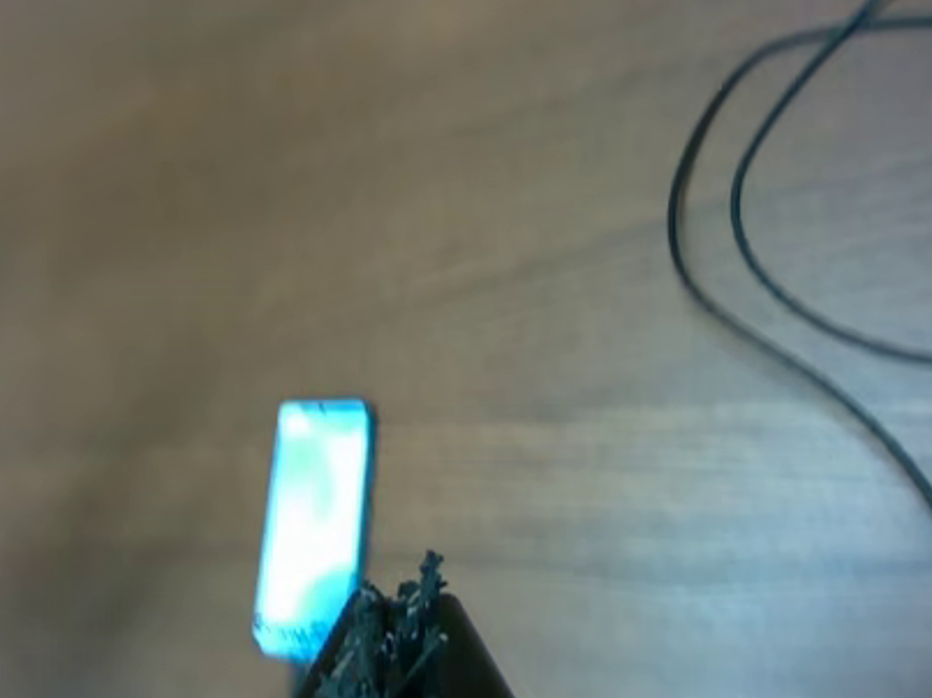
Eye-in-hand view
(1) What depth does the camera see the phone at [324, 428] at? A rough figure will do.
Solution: Approx. 50cm.
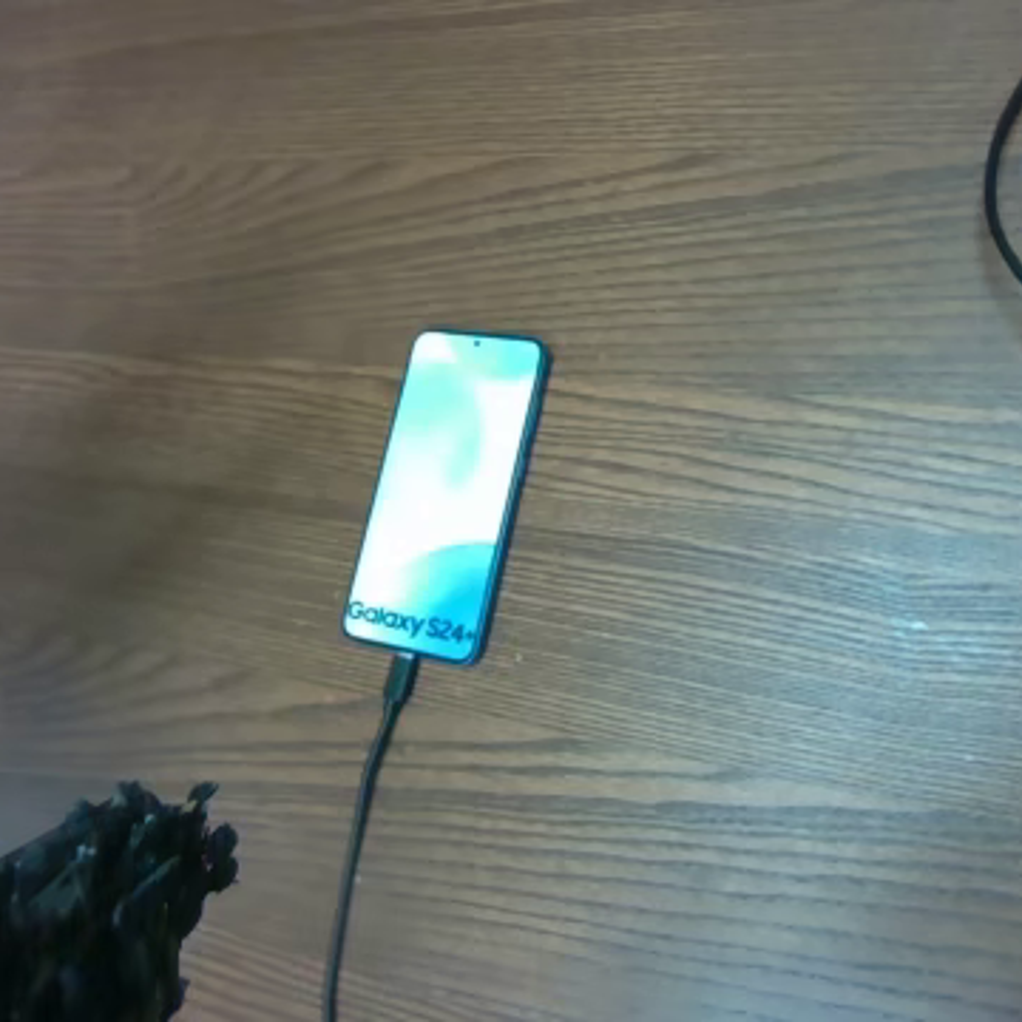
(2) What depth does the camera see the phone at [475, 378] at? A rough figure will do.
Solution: Approx. 45cm.
